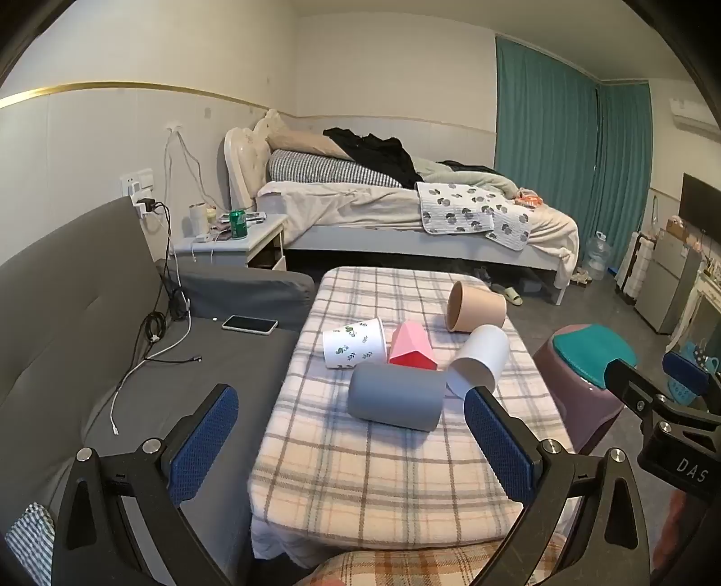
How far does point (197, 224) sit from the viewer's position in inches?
40.09

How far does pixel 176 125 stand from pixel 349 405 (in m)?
1.263

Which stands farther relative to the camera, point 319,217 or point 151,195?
point 319,217

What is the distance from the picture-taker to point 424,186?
1.383 m

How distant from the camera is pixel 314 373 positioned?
37.8 centimetres

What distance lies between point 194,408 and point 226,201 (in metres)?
1.250

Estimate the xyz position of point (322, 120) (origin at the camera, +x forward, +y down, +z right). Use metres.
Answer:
(2.325, -1.896, -0.285)

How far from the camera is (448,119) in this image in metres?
2.198

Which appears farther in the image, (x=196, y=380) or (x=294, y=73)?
(x=294, y=73)

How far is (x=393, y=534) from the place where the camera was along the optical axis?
191 millimetres

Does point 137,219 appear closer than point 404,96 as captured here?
Yes

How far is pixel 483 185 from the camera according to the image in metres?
1.543

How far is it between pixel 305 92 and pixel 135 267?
2.592 metres

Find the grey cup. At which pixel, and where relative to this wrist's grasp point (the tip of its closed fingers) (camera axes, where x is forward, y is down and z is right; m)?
(394, 397), offset (0.145, 0.057, 0.046)

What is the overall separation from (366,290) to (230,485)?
1.553 ft

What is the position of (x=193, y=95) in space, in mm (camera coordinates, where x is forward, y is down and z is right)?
(844, -990, -732)

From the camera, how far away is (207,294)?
0.794 m

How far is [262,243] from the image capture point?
3.567ft
